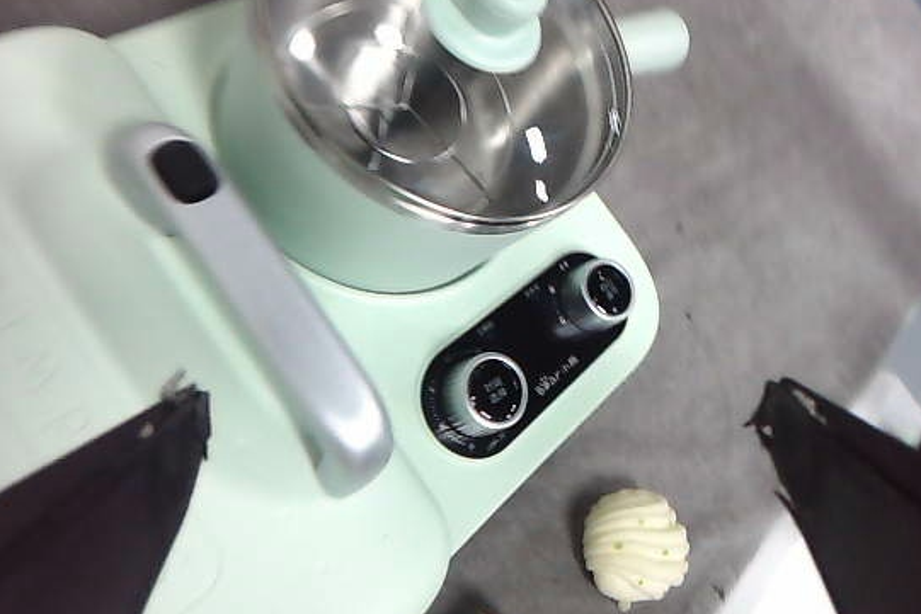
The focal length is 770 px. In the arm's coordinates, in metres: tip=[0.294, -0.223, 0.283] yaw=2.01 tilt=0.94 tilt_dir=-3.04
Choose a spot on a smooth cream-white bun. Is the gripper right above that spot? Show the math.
Smooth cream-white bun: at (635, 540)
Where the gripper would land: (282, 541)
Offset right in the picture ≈ 0.186 m
Offset up in the picture ≈ 0.017 m
Picture right, in the arm's axes = (cos(yaw), sin(yaw)) = (cos(2.01), sin(2.01)) = (-0.425, 0.905)
Picture up, in the arm's axes = (-sin(yaw), cos(yaw)) = (-0.905, -0.425)
Move = offset right × picture right + offset up × picture up = 0.186 × (-0.425, 0.905) + 0.017 × (-0.905, -0.425) = (-0.094, 0.161) m
Target = tip + move = (0.294, -0.223) + (-0.094, 0.161) = (0.200, -0.062) m
Distance to move = √((-0.094)² + 0.161²) = 0.186 m
Lined up (within 0.02 m)? 0.186 ≥ 0.02, so no
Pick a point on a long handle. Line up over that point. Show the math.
Long handle: at (174, 182)
Where the gripper would land: (282, 541)
Offset right in the picture ≈ -0.056 m
Offset up in the picture ≈ 0.099 m
Picture right, in the arm's axes = (cos(yaw), sin(yaw)) = (cos(2.01), sin(2.01)) = (-0.425, 0.905)
Picture up, in the arm's axes = (-sin(yaw), cos(yaw)) = (-0.905, -0.425)
Move = offset right × picture right + offset up × picture up = -0.056 × (-0.425, 0.905) + 0.099 × (-0.905, -0.425) = (-0.066, -0.093) m
Target = tip + move = (0.294, -0.223) + (-0.066, -0.093) = (0.228, -0.316) m
Distance to move = √((-0.066)² + (-0.093)²) = 0.114 m
Lined up before the move (within 0.02 m)? 0.114 ≥ 0.02, so no
